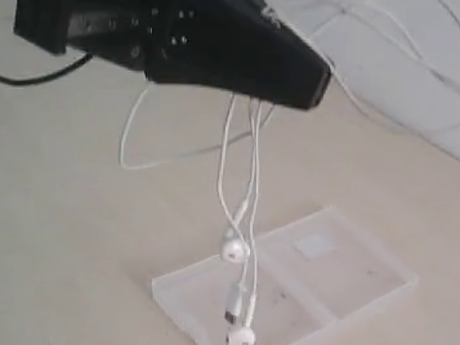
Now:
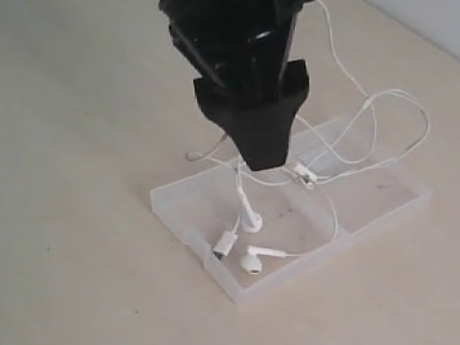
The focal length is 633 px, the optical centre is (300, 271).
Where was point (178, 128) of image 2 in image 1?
[178, 217]
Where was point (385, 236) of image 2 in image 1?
[375, 322]
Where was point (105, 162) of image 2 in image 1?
[108, 252]
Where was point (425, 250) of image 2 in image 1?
[413, 336]
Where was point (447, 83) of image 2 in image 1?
[433, 170]
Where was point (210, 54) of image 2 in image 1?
moved
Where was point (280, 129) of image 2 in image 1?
moved
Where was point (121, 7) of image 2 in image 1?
[127, 101]
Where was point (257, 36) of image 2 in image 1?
moved
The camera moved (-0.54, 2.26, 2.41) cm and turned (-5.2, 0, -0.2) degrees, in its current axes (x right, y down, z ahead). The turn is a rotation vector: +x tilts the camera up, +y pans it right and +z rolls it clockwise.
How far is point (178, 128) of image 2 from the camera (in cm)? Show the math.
Same point in image 1: (178, 217)
Lens distortion: small
Without the rotation = (178, 217) rotated by (5.2, 0, 0.2) degrees = (177, 158)
Parallax in y = 158 − 128 = 30 px
Pixels from centre = 158 − 271 = -113 px
Depth = (focal length × move down − pixels from centre × move ahead) / parallax = (633 × 2.26 − (-113) × 2.41) / 30 = (1430.58 − (-272.33)) / 30 = 1702.91 / 30 = 56.8 cm
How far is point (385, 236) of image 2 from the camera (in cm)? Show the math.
Same point in image 1: (375, 322)
Lens distortion: small
Without the rotation = (375, 322) rotated by (5.2, 0, 0.2) degrees = (375, 265)
Parallax in y = 265 − 236 = 29 px
Pixels from centre = 265 − 271 = -6 px
Depth = (focal length × move down − pixels from centre × move ahead) / parallax = (633 × 2.26 − (-6) × 2.41) / 29 = (1430.58 − (-14.46)) / 29 = 1445.04 / 29 = 49.8 cm
